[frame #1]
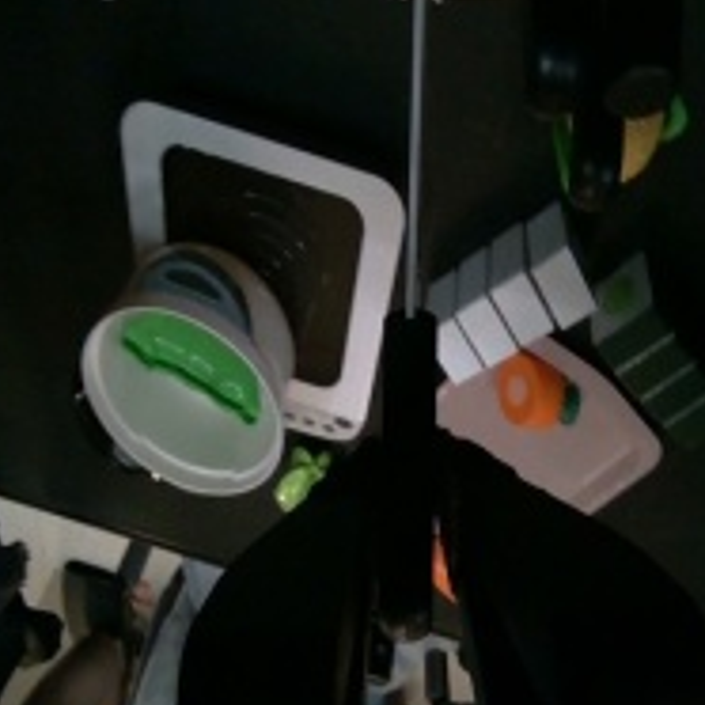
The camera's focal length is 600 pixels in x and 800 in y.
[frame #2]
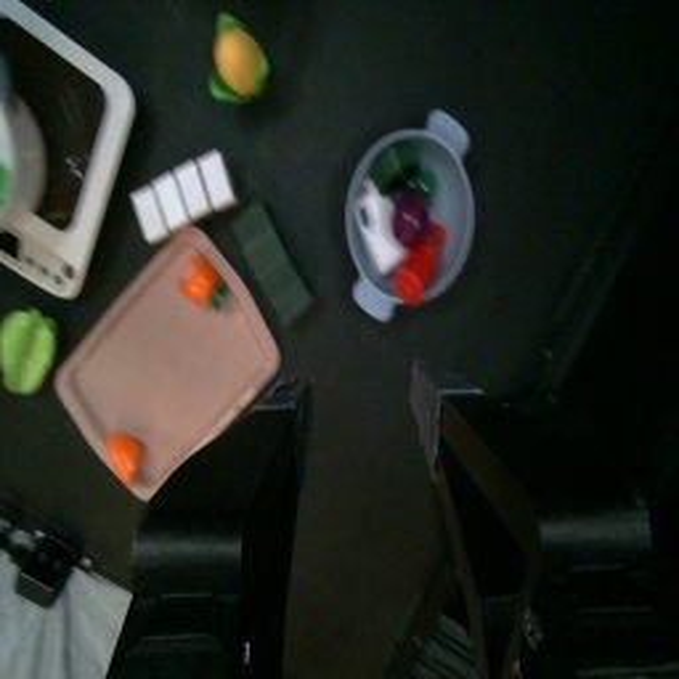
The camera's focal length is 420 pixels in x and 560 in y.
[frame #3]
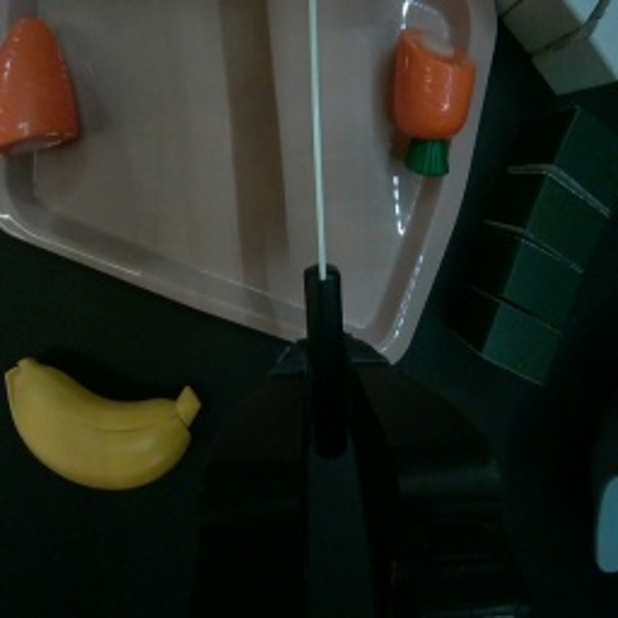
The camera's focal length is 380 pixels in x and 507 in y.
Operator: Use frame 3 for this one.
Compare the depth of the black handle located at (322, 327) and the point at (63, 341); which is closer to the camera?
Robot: The black handle located at (322, 327).
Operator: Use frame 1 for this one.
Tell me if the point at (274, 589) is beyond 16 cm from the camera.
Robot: No.
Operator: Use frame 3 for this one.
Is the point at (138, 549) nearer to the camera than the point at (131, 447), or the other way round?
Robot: The point at (131, 447).
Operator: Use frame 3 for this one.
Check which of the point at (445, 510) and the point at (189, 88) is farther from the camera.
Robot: The point at (189, 88).
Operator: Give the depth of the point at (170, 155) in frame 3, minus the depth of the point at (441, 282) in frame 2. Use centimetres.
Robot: -21.8 cm.
